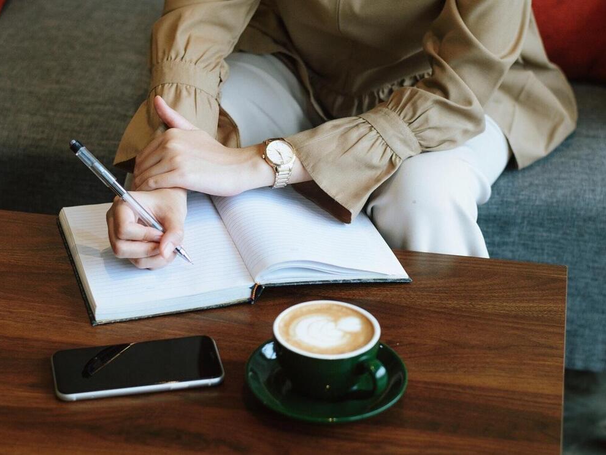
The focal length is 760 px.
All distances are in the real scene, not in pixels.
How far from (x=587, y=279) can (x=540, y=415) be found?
2.31 ft

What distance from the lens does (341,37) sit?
49.5 inches

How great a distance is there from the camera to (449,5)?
107cm

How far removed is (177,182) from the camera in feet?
3.01

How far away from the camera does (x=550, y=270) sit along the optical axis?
89 centimetres

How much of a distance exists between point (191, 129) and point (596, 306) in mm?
763

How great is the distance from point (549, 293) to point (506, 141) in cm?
51

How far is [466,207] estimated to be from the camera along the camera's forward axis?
3.44 ft

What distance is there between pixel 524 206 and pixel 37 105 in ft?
3.13

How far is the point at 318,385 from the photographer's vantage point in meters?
0.62

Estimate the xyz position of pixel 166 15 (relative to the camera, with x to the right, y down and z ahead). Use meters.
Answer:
(-0.21, -0.33, 1.20)

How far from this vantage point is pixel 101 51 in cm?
172

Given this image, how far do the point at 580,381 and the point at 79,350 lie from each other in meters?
1.21

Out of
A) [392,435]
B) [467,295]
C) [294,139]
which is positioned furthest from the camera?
[294,139]

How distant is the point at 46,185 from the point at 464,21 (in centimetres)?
86

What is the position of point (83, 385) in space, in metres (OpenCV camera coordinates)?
(-0.19, 0.14, 0.66)

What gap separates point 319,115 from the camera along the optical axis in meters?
1.36

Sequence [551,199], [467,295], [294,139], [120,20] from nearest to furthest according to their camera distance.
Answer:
1. [467,295]
2. [294,139]
3. [551,199]
4. [120,20]

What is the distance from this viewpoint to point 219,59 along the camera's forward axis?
3.90ft

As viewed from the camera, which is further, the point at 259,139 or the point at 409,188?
the point at 259,139

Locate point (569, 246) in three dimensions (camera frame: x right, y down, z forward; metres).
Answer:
(0.45, 0.03, 1.28)

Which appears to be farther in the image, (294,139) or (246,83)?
(246,83)
